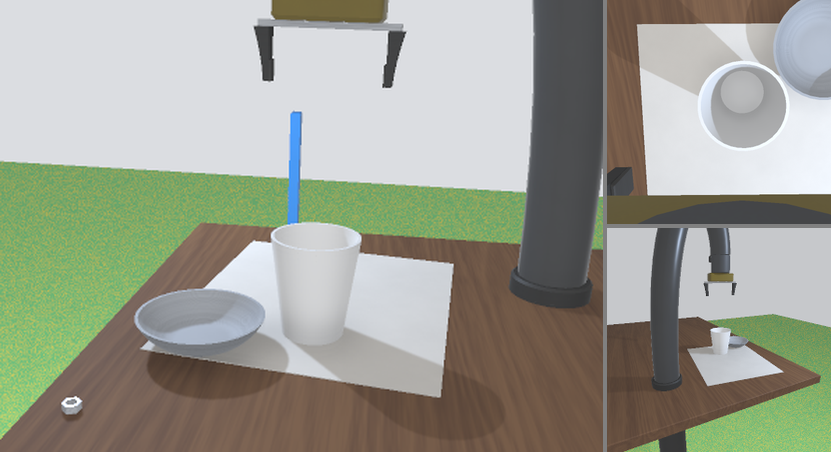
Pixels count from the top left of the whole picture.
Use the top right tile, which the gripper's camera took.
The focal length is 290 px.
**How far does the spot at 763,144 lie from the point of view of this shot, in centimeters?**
Around 27.5 centimeters

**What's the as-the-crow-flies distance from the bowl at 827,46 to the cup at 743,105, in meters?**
Around 0.125 meters

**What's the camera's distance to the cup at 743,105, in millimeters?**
Around 365 millimeters

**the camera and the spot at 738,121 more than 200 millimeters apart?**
Yes

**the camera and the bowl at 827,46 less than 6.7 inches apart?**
No

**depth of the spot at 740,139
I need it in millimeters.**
Around 296 millimeters

